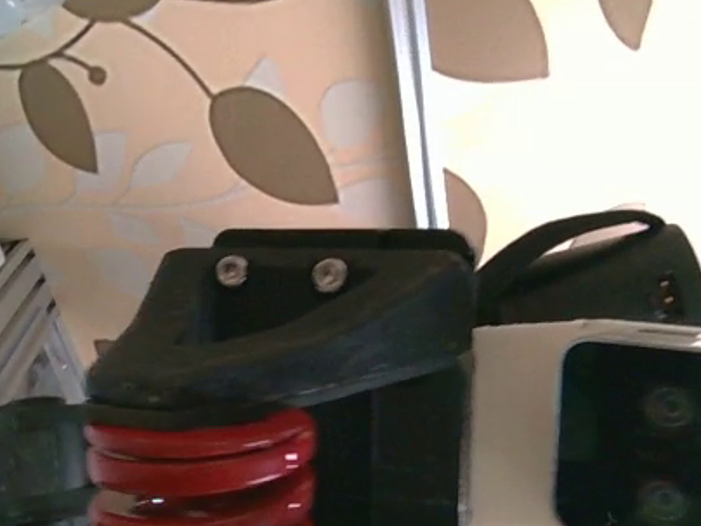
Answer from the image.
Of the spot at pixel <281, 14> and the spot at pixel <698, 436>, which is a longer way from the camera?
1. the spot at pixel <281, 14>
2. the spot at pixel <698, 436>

1

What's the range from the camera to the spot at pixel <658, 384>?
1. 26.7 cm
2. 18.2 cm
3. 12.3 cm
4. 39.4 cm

3

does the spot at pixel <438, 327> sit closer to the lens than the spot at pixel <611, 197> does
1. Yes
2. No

1

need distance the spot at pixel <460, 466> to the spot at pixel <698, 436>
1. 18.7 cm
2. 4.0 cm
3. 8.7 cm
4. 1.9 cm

2

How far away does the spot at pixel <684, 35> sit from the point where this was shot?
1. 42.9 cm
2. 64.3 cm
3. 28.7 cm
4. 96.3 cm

2

